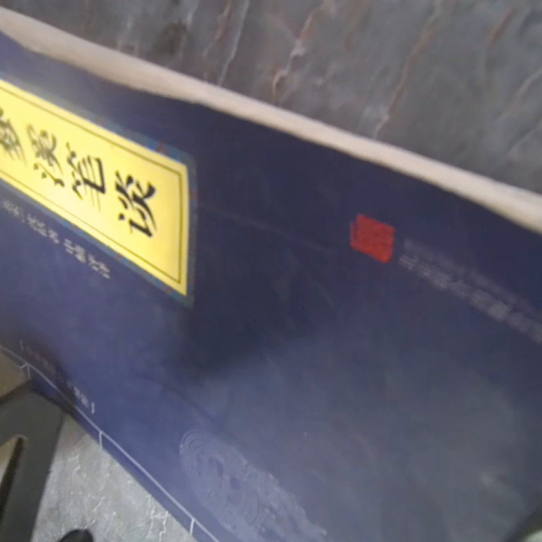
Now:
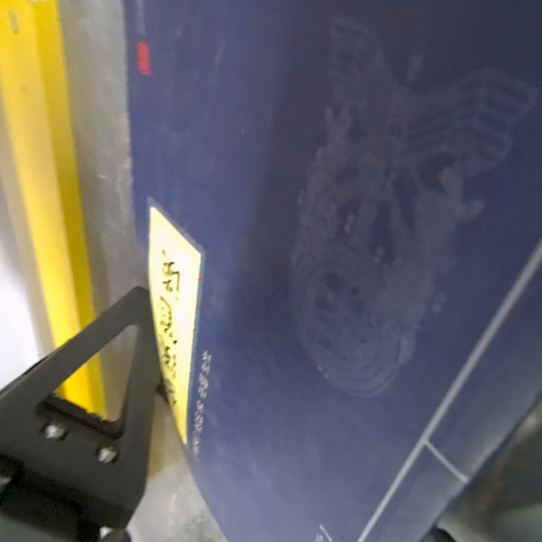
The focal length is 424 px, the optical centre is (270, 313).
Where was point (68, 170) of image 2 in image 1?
out of view
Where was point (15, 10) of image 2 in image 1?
out of view
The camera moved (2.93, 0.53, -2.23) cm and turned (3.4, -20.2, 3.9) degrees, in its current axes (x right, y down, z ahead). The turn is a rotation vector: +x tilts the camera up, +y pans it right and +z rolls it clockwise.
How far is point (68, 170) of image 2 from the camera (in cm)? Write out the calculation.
Same point in image 1: out of view, so can't triangulate
Depth by eye ~ 23.5 cm
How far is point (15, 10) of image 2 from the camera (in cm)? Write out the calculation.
Same point in image 1: out of view, so can't triangulate
Depth by eye ~ 20.2 cm
